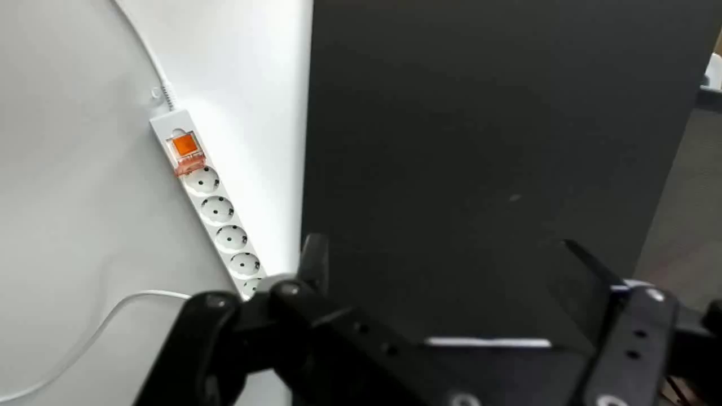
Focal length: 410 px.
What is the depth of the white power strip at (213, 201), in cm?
49.0
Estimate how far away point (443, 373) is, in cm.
7.5
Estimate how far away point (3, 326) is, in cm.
53.8
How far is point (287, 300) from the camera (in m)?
0.110
